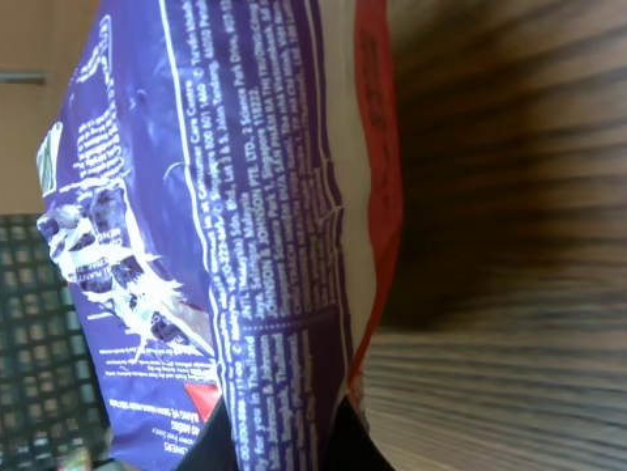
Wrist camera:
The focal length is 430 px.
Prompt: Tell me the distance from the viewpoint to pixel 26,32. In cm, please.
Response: 76.2 centimetres

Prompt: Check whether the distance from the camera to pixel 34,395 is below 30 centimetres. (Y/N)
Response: N

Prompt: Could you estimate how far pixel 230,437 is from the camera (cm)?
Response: 6.2 centimetres

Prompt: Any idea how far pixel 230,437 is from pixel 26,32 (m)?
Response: 0.976 metres

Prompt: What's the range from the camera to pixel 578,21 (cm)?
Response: 9.3 centimetres

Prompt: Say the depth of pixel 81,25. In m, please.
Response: 0.452 metres

